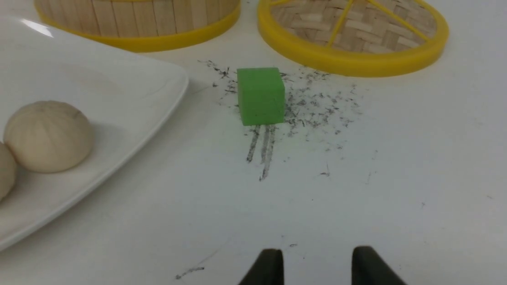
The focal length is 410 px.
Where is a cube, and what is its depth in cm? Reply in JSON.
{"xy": [260, 83], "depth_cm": 33.2}
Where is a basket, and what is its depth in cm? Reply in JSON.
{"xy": [140, 25], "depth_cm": 40.1}
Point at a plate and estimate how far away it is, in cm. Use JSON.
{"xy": [124, 87], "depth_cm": 36.1}
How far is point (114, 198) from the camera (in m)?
0.277
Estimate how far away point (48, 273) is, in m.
0.233
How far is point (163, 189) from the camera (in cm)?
28.6
